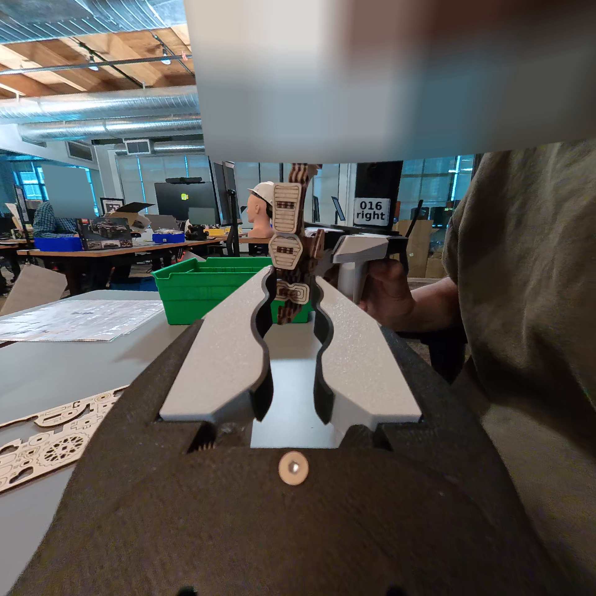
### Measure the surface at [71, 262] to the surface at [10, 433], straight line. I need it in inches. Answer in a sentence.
The 3D distance between the surface at [71, 262] and the surface at [10, 433] comes to 98in.

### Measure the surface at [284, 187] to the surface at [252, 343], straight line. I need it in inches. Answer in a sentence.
The 3D distance between the surface at [284, 187] and the surface at [252, 343] comes to 3in.

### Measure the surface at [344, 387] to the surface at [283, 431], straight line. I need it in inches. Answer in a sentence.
The 3D distance between the surface at [344, 387] and the surface at [283, 431] comes to 7in.

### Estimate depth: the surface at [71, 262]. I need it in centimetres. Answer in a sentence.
Looking through the camera, the surface at [71, 262] is about 207cm away.

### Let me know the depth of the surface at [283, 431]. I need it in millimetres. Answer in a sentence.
The z-distance from the camera to the surface at [283, 431] is 232mm.

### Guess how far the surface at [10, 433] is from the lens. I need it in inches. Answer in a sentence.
The estimated depth of the surface at [10, 433] from the camera is 9in.

